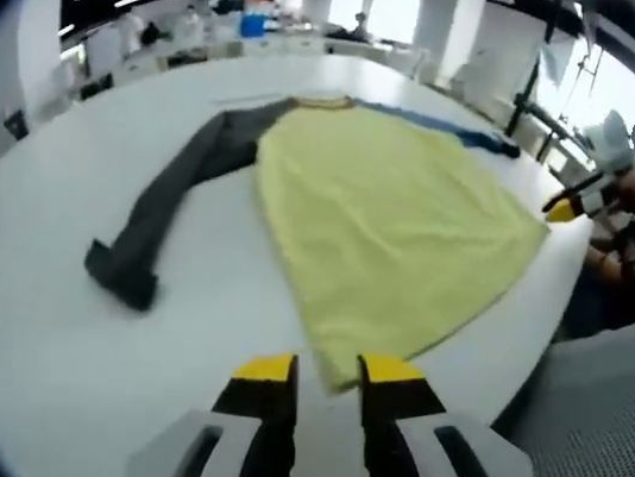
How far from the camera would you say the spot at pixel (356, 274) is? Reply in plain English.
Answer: Relative to the camera, the spot at pixel (356, 274) sits at a depth of 18.2 cm.
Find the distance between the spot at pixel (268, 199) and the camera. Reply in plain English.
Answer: The distance between the lens and the spot at pixel (268, 199) is 22.5 cm.
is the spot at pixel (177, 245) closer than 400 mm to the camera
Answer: Yep
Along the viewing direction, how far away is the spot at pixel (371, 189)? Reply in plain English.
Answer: Looking through the camera, the spot at pixel (371, 189) is about 25.0 cm away.
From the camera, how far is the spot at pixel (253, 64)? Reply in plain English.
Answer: The distance from the camera to the spot at pixel (253, 64) is 65.7 cm.
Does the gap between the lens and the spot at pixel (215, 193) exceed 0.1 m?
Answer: Yep
